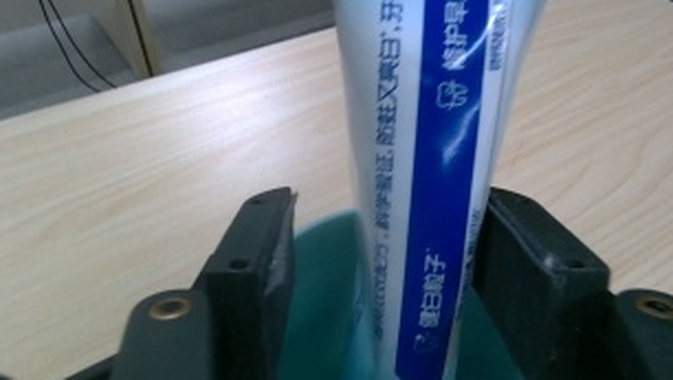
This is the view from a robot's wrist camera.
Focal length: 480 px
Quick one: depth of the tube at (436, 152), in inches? 3 inches.
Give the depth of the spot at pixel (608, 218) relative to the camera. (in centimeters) 27 centimeters.
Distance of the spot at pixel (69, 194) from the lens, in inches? 10 inches.
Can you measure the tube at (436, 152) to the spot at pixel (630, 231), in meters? 0.24 meters.
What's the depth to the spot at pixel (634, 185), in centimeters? 29 centimeters.
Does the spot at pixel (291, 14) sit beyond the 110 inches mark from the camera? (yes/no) No.
